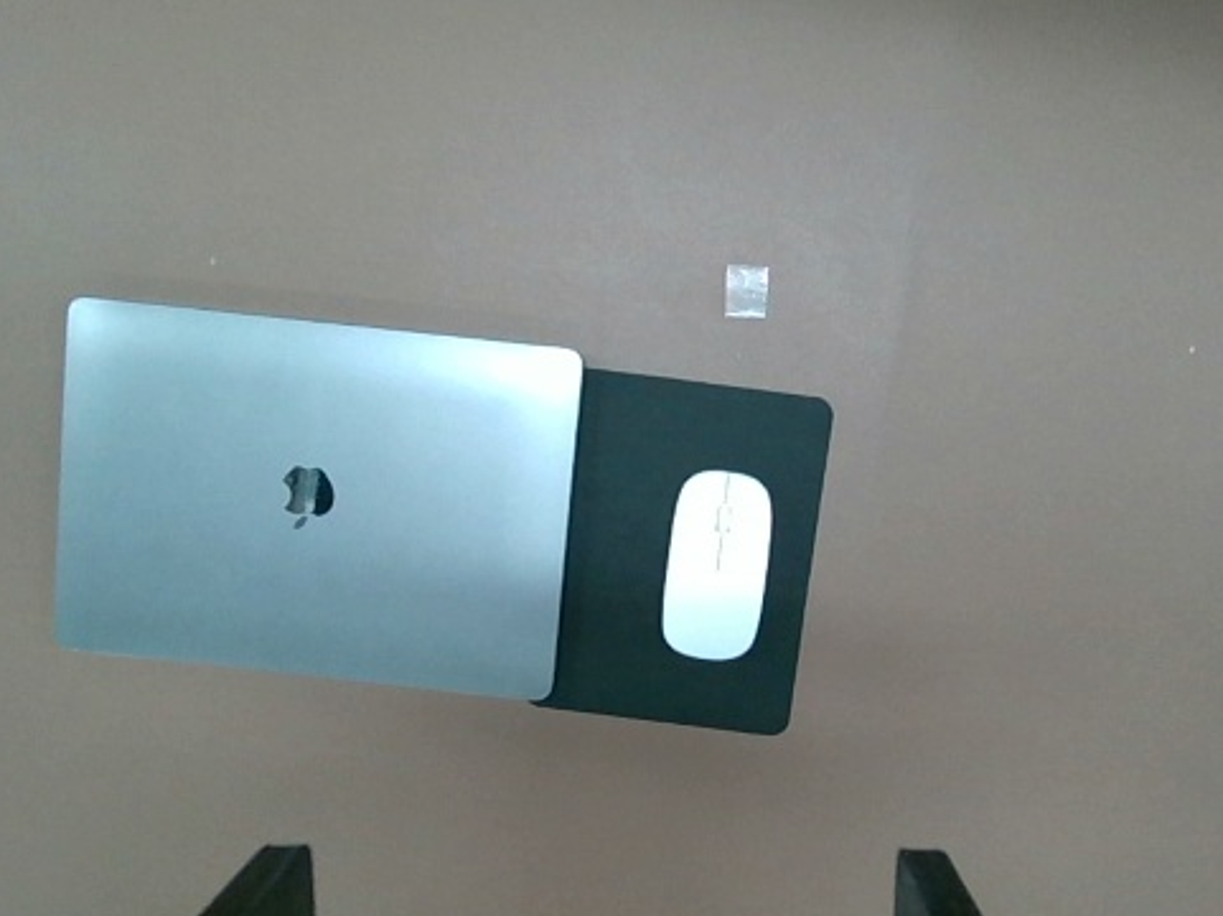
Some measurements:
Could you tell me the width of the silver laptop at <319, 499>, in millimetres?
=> 207 millimetres.
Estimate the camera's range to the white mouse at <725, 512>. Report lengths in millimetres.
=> 590 millimetres.
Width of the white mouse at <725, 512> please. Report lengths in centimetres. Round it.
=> 6 centimetres.
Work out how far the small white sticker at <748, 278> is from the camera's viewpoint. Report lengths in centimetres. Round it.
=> 58 centimetres.
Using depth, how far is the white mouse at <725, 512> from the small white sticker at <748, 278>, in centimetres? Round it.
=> 14 centimetres.
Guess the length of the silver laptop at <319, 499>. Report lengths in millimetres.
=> 302 millimetres.
